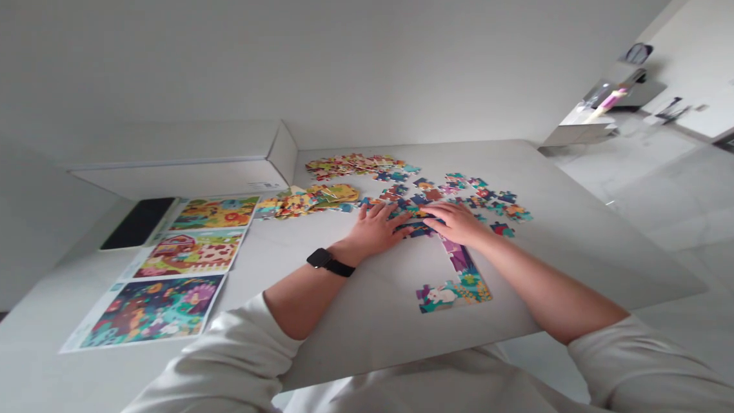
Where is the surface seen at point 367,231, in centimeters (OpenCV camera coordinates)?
(0.4, 6.5, 39.7)

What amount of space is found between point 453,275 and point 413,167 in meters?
0.415

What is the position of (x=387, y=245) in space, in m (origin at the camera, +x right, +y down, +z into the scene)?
(0.041, 0.100, 0.393)

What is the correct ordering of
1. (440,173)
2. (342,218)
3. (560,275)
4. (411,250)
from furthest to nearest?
(440,173) > (342,218) > (411,250) > (560,275)

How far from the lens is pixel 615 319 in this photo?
226mm

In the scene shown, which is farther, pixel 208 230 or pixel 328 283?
pixel 208 230

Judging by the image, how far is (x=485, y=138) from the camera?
699 mm

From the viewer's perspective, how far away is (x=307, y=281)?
32.4 centimetres

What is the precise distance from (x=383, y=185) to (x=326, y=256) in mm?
307

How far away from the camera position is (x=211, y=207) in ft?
1.853

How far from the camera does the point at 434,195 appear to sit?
0.522 meters

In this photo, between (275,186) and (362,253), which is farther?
(275,186)

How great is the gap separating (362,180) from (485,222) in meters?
0.363

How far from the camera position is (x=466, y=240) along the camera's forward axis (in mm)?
359

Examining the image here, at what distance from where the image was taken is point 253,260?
46.2 cm

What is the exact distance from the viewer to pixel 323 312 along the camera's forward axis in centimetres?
34.2

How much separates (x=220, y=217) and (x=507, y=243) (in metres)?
0.627

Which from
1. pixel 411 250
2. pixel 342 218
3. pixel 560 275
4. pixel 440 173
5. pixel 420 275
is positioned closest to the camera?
pixel 560 275

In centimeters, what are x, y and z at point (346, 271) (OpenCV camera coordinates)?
(-3.4, 15.2, 36.7)

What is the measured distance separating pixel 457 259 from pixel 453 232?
84mm

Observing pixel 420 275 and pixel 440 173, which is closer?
pixel 420 275

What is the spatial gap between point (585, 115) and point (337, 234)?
2626 millimetres

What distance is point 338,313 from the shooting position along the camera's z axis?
1.147 ft
